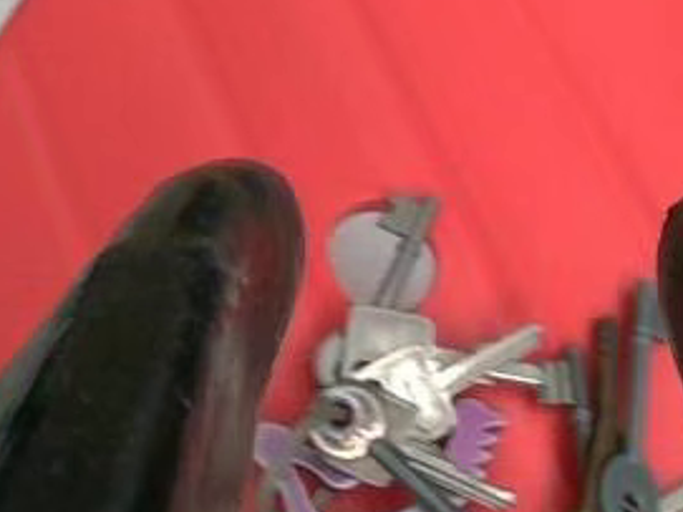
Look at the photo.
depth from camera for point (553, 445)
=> about 260 millimetres
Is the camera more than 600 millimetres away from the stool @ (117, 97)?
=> no
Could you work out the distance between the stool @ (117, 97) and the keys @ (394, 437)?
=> about 122 millimetres
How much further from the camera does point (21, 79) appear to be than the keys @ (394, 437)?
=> about 41 millimetres
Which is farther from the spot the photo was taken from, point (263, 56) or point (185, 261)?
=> point (263, 56)
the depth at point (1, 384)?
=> about 66 millimetres
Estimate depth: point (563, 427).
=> about 262 millimetres
